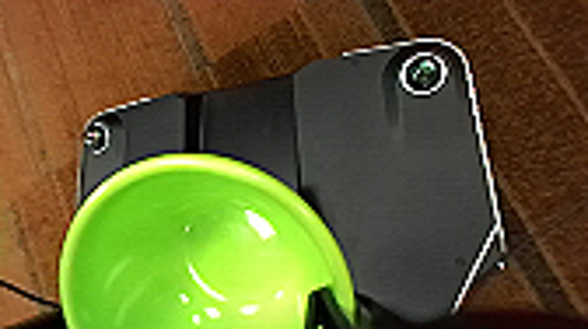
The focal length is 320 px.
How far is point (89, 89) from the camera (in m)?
0.935
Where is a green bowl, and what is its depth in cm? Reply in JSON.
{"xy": [201, 246], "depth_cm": 16.1}
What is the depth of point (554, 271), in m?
0.585
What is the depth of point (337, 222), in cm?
42.4
